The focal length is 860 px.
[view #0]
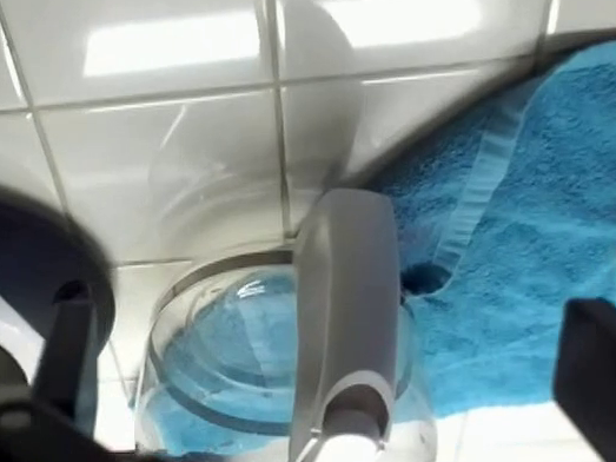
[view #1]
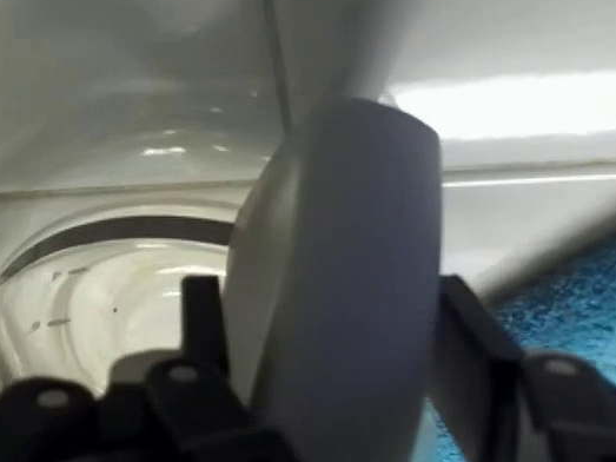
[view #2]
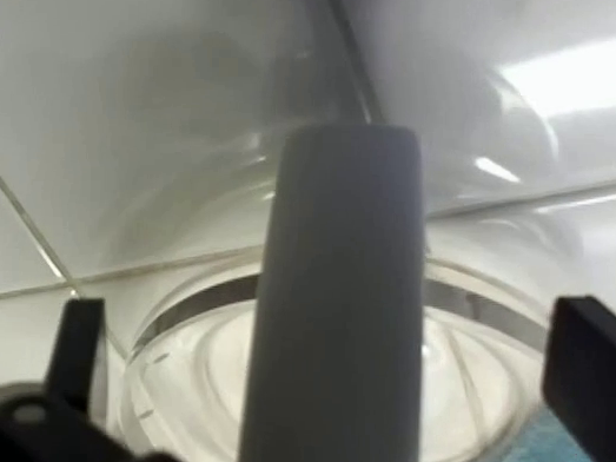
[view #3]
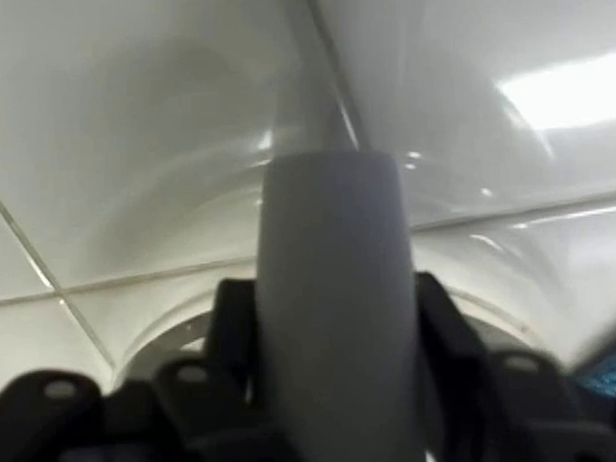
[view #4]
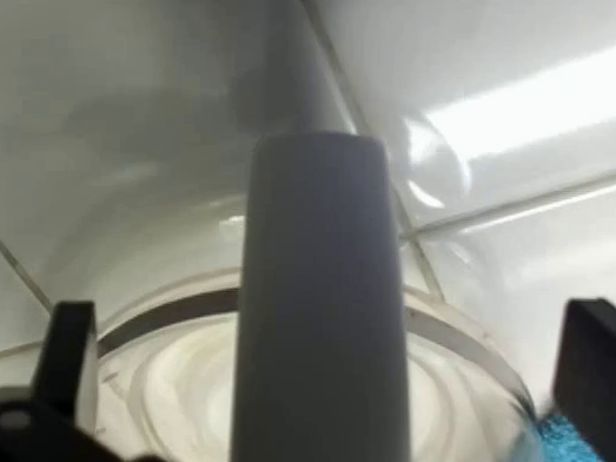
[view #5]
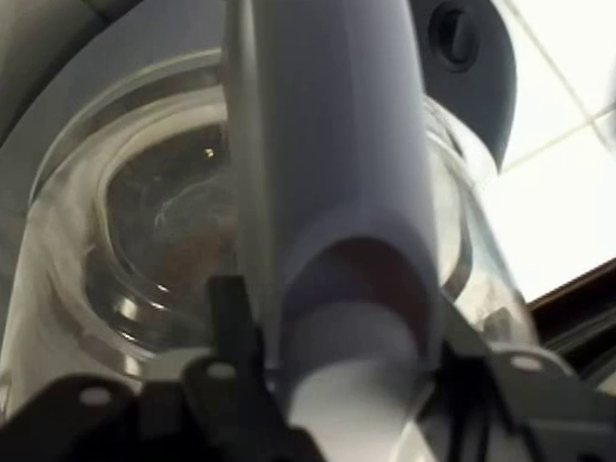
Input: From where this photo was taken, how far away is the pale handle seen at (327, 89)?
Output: About 14.2 centimeters
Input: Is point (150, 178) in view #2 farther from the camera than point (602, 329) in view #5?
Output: No
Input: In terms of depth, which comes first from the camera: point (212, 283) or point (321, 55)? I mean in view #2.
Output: Point (321, 55)
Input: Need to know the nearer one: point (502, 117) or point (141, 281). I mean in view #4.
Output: Point (502, 117)
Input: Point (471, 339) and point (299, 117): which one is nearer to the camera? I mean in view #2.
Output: Point (299, 117)
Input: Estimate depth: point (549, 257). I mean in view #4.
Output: About 24.8 centimeters
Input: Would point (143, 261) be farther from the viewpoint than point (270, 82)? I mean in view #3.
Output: Yes
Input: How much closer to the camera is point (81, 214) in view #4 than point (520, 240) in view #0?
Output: 22.3 centimeters
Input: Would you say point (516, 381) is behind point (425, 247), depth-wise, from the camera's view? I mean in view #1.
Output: No
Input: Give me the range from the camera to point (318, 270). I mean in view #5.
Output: About 13.6 centimeters
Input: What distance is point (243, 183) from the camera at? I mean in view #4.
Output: About 23.3 centimeters
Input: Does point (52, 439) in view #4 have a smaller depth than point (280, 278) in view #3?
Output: Yes
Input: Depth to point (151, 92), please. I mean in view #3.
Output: About 22.1 centimeters
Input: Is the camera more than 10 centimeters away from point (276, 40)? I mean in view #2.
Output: Yes
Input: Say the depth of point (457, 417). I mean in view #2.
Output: About 29.7 centimeters
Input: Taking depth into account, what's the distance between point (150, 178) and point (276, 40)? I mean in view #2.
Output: About 5.8 centimeters
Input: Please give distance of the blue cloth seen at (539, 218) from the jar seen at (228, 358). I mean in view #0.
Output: About 18.9 centimeters
